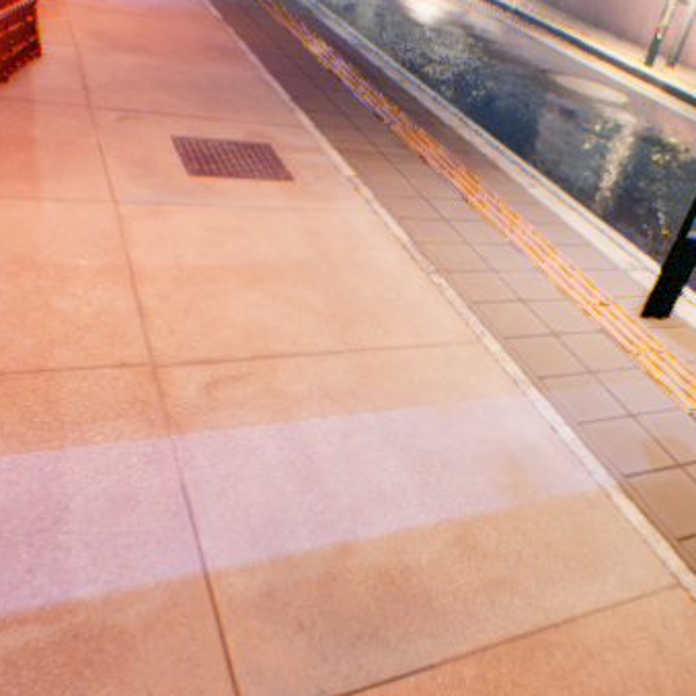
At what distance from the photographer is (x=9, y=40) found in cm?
515

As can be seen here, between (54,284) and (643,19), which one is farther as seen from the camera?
(643,19)

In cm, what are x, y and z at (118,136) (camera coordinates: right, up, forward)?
(-142, 132, 469)

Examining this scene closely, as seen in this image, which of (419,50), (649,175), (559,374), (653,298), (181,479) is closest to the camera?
(181,479)

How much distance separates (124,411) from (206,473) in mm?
424

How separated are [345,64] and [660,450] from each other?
6171 mm

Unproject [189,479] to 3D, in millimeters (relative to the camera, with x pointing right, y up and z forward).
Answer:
(-507, -448, 2251)

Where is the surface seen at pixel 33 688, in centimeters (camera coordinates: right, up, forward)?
(-74, -82, 163)

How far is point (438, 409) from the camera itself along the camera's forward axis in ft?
9.01

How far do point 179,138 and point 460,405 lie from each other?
10.1 feet

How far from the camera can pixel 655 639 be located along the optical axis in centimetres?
189

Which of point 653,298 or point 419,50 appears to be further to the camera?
point 419,50

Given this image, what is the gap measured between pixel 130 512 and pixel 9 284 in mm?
1430

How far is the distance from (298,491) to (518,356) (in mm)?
1452

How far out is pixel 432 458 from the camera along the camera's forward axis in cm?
248

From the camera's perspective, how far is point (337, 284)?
3.52m

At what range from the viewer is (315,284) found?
3.48m

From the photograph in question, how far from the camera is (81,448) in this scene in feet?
7.59

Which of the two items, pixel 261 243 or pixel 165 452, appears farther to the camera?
pixel 261 243

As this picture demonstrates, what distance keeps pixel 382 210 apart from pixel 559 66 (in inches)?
366

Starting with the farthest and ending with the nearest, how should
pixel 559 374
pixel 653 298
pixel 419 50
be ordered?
pixel 419 50 > pixel 653 298 > pixel 559 374

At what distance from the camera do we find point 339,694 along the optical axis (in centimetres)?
167

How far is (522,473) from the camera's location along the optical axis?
2.48m
